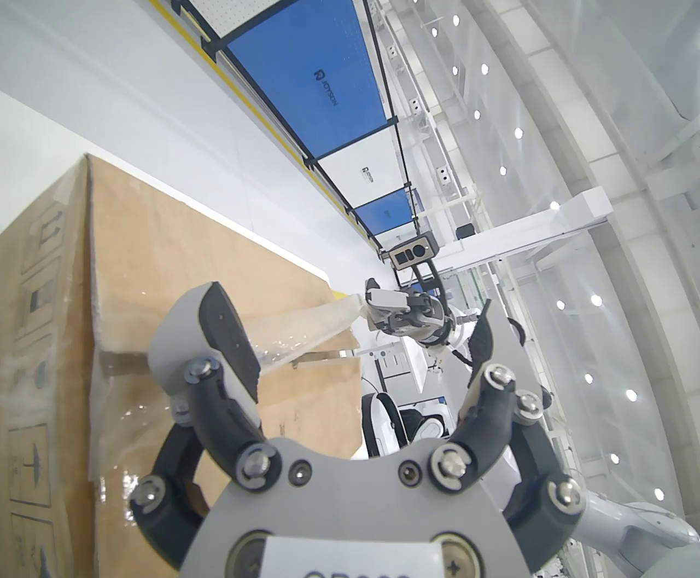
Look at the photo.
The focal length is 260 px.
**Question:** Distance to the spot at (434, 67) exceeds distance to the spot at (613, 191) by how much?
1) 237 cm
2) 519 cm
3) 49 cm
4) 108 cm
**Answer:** 1

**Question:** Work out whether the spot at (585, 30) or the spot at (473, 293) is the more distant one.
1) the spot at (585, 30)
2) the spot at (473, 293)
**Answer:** 2

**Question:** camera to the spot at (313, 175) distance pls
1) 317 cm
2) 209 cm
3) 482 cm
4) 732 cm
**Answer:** 1

